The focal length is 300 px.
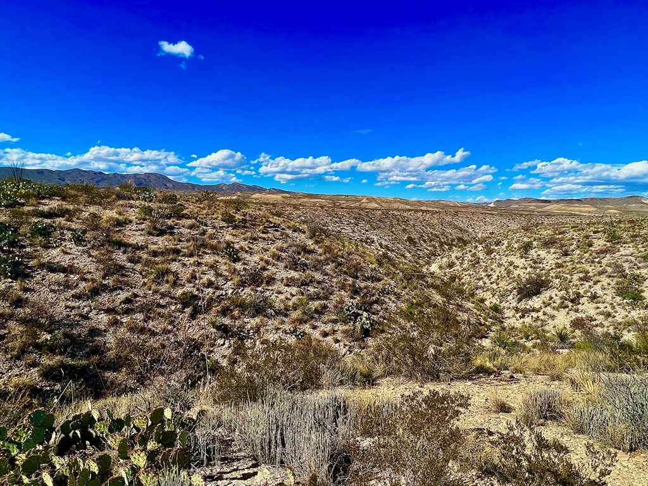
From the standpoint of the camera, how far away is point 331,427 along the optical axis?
13.8 feet

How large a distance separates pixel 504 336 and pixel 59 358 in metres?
15.4

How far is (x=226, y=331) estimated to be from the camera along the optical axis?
406 inches

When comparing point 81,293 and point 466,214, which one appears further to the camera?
point 466,214

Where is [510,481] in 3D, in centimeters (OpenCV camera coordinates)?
(202, 259, 324)

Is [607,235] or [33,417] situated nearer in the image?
[33,417]

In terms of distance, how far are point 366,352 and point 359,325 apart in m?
1.56

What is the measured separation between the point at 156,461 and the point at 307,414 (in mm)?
1915

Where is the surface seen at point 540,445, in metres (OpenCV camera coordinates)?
(2.68, 2.51, 3.69)

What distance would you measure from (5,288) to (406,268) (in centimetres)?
2007

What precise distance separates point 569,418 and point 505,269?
18.1 meters

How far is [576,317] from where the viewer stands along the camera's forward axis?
544 inches

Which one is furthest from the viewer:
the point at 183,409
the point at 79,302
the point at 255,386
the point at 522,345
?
the point at 522,345

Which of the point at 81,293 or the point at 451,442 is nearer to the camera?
the point at 451,442

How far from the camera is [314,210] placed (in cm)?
3772

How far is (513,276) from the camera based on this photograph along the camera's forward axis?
62.8 ft

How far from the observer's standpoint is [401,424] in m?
4.00

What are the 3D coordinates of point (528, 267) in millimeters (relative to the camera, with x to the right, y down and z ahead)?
(13193, 1611, 19250)

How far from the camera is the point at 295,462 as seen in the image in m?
3.56

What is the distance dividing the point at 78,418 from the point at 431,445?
4.30 m

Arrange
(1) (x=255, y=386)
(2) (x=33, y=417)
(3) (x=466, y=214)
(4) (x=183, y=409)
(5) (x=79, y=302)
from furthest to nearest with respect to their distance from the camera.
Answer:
(3) (x=466, y=214) > (5) (x=79, y=302) > (1) (x=255, y=386) > (4) (x=183, y=409) > (2) (x=33, y=417)

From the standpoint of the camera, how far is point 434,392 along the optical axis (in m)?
5.05

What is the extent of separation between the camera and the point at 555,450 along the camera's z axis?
12.2 feet
